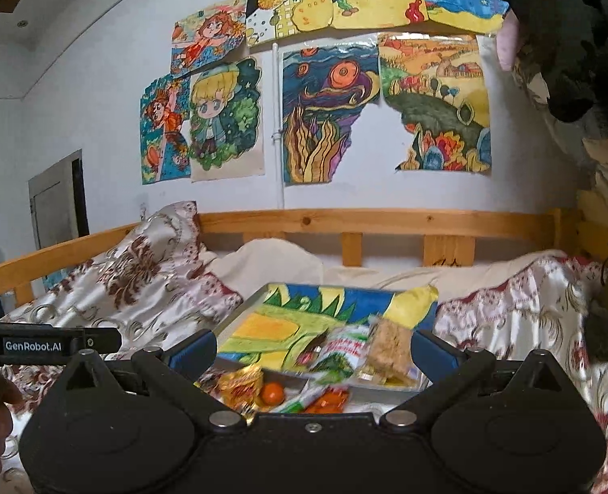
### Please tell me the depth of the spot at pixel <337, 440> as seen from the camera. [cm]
4.9

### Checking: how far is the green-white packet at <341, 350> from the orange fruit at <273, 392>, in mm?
115

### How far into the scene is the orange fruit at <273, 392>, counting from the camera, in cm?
36.2

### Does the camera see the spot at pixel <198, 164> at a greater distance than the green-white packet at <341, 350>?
Yes

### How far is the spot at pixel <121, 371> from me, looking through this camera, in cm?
7.3

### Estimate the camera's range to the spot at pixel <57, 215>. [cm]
111.4

